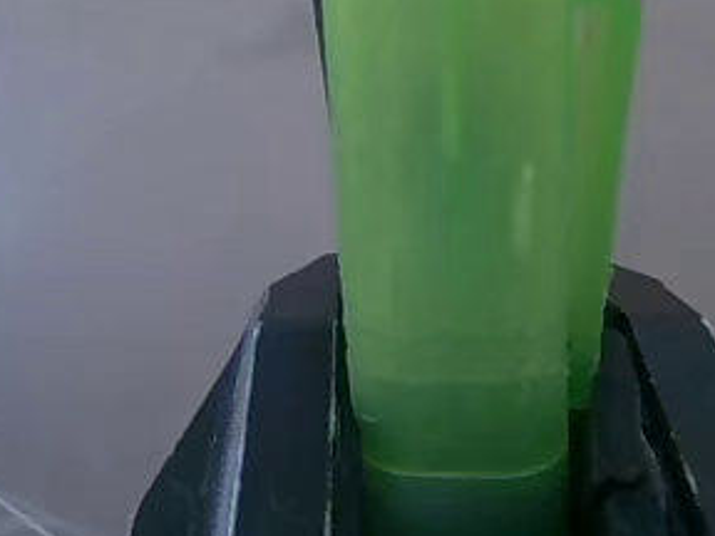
(1) Estimate the real-world distance between the spot at (x=463, y=169) and the point at (x=589, y=475). Roughly is fine.
Solution: 0.02 m
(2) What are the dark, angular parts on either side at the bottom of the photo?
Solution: Gripper fingers
(3) What's the depth to the point at (x=589, y=475)? Roughly is fine.
Solution: 0.07 m
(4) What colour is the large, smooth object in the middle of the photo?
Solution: Green
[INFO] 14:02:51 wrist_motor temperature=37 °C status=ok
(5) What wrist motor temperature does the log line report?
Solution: 37 °C
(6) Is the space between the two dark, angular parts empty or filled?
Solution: Filled
